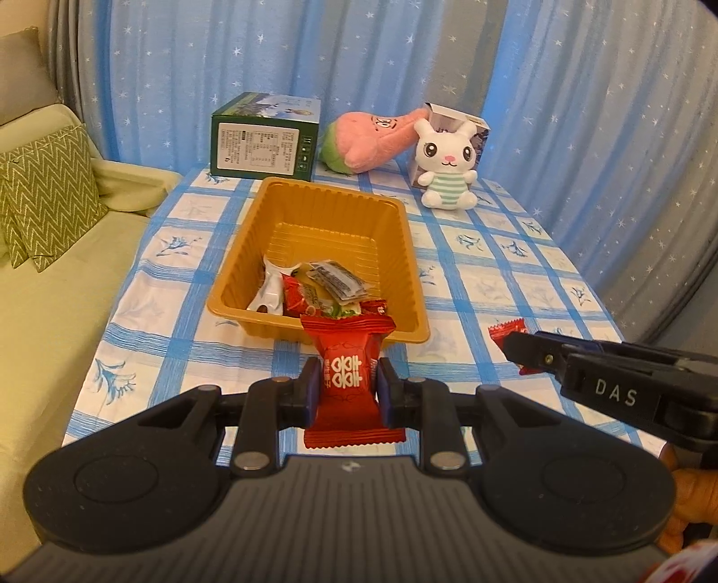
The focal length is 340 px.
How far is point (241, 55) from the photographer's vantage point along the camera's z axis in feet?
2.52

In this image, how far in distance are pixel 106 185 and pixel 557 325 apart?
1.39m

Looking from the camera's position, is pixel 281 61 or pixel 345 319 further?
pixel 281 61

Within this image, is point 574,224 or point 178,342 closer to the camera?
point 178,342

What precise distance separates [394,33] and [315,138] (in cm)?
47.4

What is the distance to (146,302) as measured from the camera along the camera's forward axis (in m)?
0.35

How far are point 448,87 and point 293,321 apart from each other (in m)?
0.75

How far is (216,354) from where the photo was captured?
0.32m

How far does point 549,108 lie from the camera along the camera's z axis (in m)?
0.72

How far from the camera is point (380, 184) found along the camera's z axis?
2.288 ft

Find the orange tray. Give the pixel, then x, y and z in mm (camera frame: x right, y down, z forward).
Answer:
[405, 251], at (68, -40, 412)

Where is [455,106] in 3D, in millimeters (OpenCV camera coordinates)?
(272, -460, 754)

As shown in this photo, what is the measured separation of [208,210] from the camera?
50.7 centimetres

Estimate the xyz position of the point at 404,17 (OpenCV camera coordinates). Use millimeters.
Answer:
(145, -717, 685)

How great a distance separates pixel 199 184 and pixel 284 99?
0.985 feet

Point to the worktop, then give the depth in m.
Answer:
(506,269), 0.550 m

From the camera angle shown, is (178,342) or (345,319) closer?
(345,319)

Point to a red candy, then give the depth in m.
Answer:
[346,367], 0.137 m

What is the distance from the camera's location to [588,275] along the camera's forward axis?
1042 millimetres

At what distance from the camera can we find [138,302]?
1.125 feet
